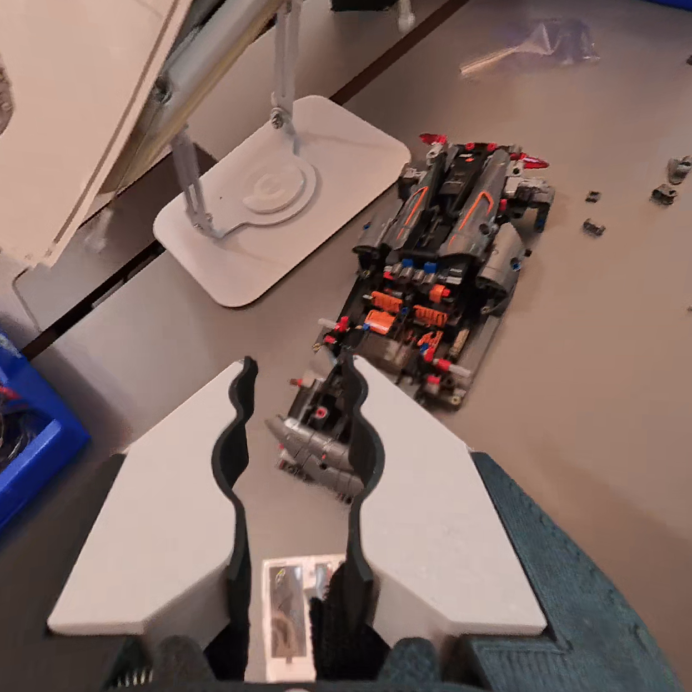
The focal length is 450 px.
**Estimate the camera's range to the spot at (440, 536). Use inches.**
2.9 in.

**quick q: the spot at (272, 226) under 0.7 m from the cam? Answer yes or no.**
Yes.

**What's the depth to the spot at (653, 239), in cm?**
36.9 cm.

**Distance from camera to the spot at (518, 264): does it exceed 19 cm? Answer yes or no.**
Yes.

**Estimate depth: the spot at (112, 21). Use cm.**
22.4 cm.

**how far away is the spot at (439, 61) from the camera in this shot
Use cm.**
50.6 cm.

